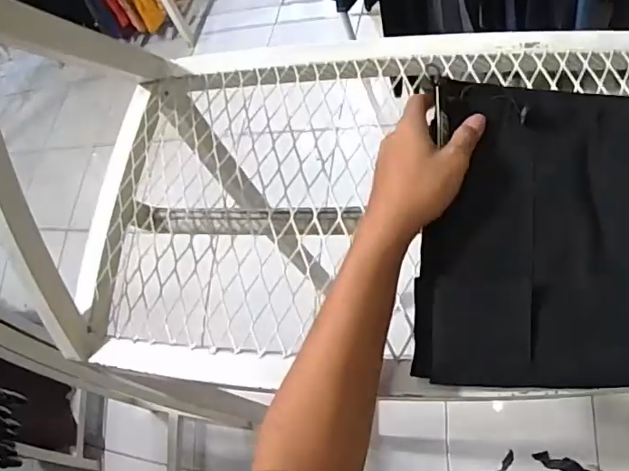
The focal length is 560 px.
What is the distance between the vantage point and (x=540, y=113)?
1.521 feet

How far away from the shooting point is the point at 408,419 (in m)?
1.466

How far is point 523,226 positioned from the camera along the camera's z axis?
0.422 metres

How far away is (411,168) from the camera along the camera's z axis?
41.5 centimetres

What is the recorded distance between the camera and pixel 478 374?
0.399 m

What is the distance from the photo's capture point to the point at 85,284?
61.0 centimetres

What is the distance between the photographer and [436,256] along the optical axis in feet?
1.435
